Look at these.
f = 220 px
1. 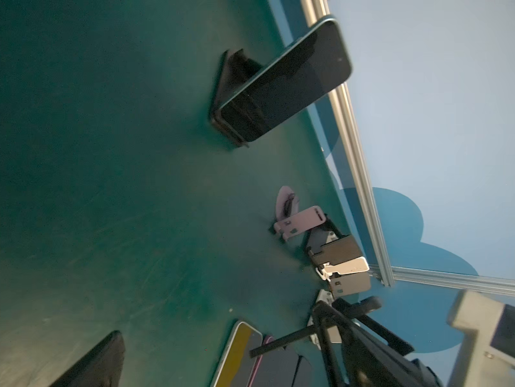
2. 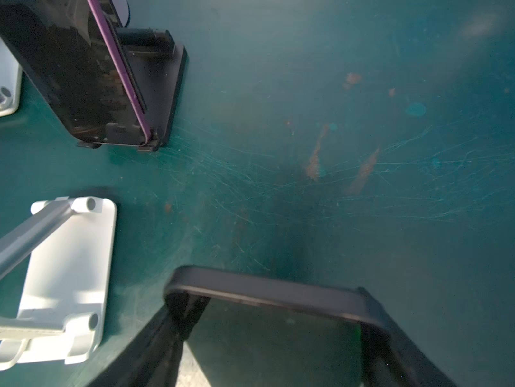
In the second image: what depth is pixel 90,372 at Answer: Approx. 174 millimeters.
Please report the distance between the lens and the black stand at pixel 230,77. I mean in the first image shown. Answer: Approx. 320 millimeters.
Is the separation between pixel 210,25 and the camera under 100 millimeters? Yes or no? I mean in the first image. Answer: No.
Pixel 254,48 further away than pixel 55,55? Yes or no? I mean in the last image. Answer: Yes.
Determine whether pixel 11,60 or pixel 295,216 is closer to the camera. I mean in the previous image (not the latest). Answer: Pixel 11,60.
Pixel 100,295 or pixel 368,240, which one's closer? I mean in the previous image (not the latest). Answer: Pixel 100,295.
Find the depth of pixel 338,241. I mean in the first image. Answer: Approx. 468 millimeters.
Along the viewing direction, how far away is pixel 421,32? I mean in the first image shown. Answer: Approx. 410 millimeters.
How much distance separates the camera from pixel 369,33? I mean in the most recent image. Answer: Approx. 229 millimeters.
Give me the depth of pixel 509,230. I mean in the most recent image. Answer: Approx. 178 millimeters.
